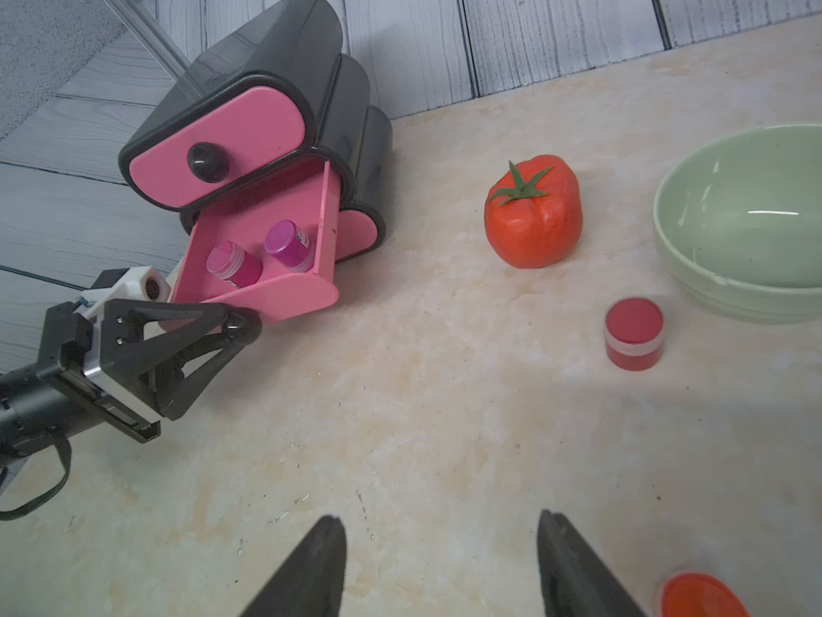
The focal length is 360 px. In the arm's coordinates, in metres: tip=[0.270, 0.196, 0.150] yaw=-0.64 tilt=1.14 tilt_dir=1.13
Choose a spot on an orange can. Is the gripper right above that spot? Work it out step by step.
Orange can: pixel (698, 594)
Spot straight below the gripper: (544, 563)
Offset right in the image ≈ 0.065 m
Offset up in the image ≈ -0.012 m
Image right, in the arm's axes = (cos(yaw), sin(yaw)) = (cos(-0.64), sin(-0.64)) = (0.802, -0.597)
Image up, in the arm's axes = (-sin(yaw), cos(yaw)) = (0.597, 0.802)
Move = offset right × image right + offset up × image up = 0.065 × (0.802, -0.597) + (-0.012) × (0.597, 0.802) = (0.045, -0.048) m
Goal = tip + move = (0.270, 0.196) + (0.045, -0.048) = (0.315, 0.148) m
Length of the move = √(0.045² + (-0.048)²) = 0.066 m
Lined up (within 0.02 m)? 0.066 ≥ 0.02, so no
